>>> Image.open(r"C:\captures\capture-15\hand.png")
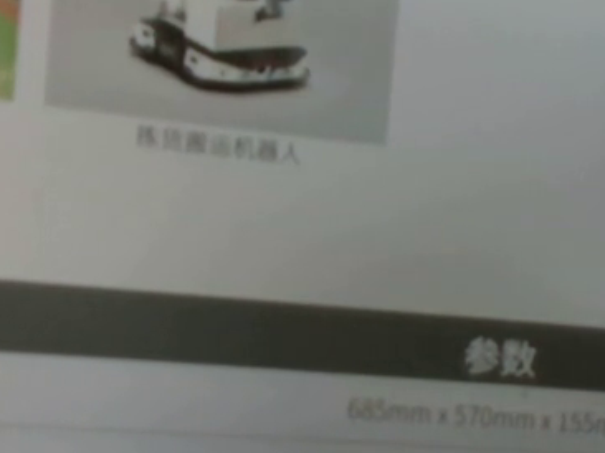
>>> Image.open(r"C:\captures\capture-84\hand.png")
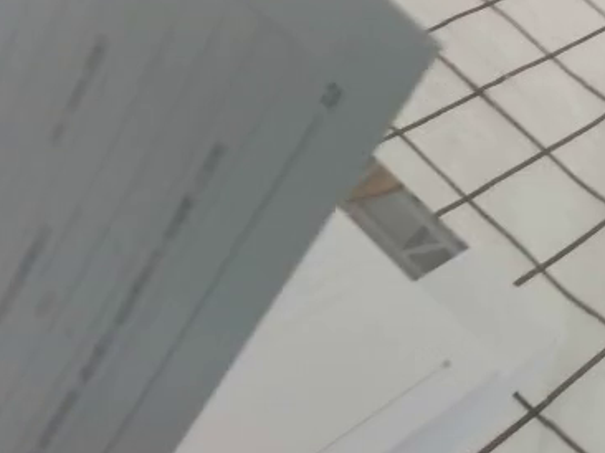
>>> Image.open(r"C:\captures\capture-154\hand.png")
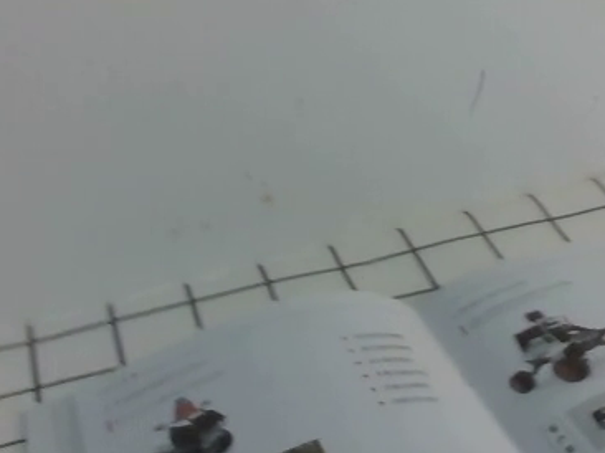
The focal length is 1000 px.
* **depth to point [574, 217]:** 67 centimetres.
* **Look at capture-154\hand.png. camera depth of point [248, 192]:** 63 centimetres.
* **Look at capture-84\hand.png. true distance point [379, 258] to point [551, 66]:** 16 centimetres.
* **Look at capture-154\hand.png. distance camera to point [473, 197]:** 68 centimetres.
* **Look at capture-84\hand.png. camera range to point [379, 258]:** 35 centimetres.
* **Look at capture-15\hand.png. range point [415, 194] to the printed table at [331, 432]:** 3 centimetres.
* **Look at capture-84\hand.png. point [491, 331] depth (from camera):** 34 centimetres.
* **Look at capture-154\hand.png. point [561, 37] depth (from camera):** 64 centimetres.
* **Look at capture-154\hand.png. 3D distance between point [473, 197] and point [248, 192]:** 16 centimetres.
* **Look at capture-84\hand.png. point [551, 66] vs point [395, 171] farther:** Point [551, 66].
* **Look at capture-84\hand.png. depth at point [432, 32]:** 45 centimetres.
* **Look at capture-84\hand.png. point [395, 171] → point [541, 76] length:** 10 centimetres.
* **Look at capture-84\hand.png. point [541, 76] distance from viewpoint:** 45 centimetres.
